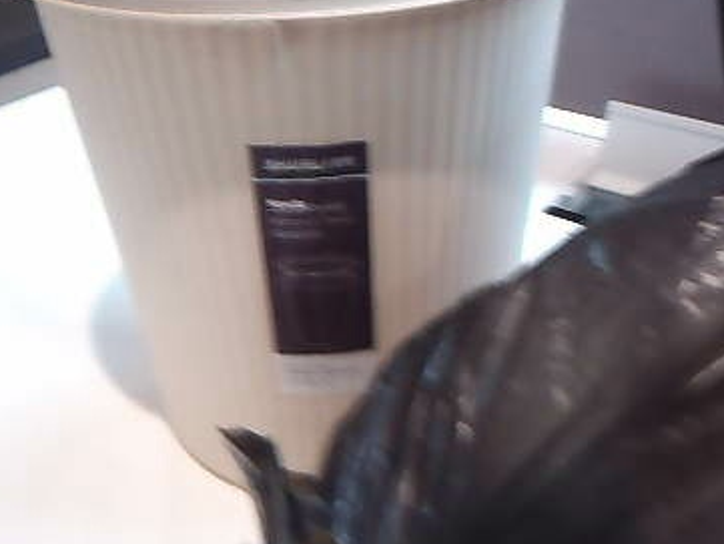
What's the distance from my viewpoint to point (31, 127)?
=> The depth is 0.844m.
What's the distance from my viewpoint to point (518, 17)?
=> The depth is 0.323m.
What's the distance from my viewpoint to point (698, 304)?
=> The depth is 0.237m.
